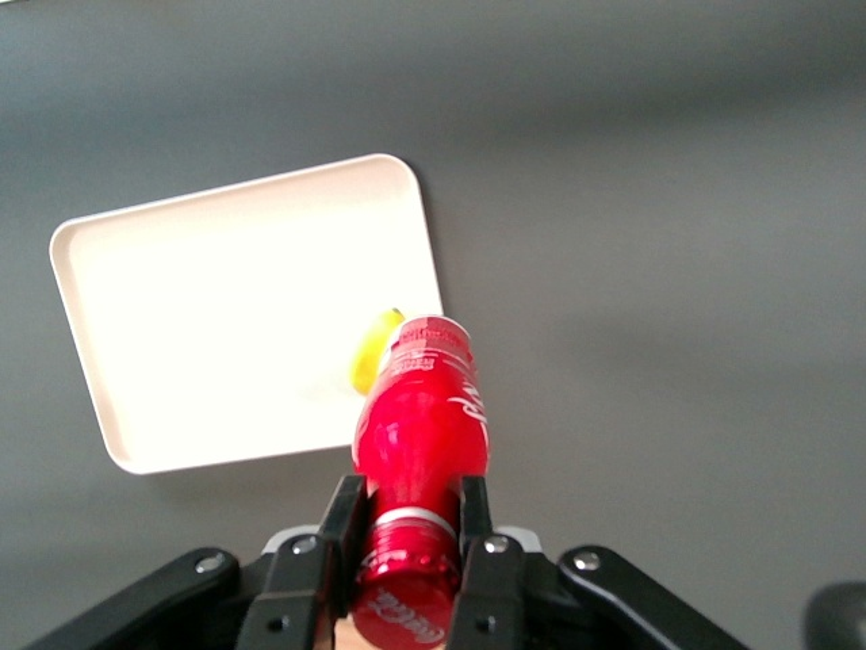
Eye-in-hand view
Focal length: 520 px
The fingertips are 0.337 meters off the tabletop.
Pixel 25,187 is 0.000 meters above the tabletop.
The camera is 0.480 meters above the tabletop.
